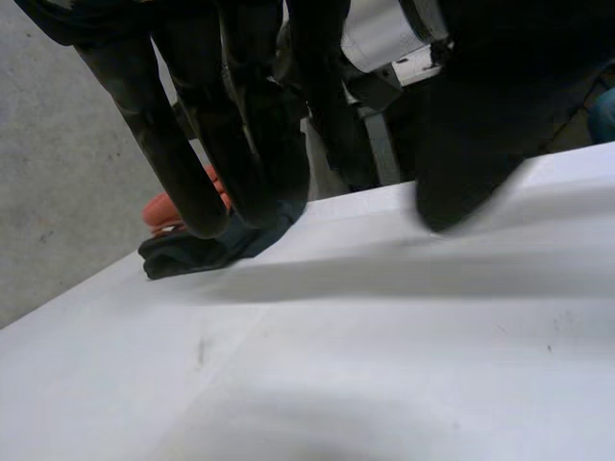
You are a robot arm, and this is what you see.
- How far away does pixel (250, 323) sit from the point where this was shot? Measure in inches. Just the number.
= 13.7
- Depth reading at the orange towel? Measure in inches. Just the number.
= 23.4
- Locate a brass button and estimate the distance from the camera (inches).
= No brass button visible
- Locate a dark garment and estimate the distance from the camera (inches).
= (191, 254), 21.0 inches
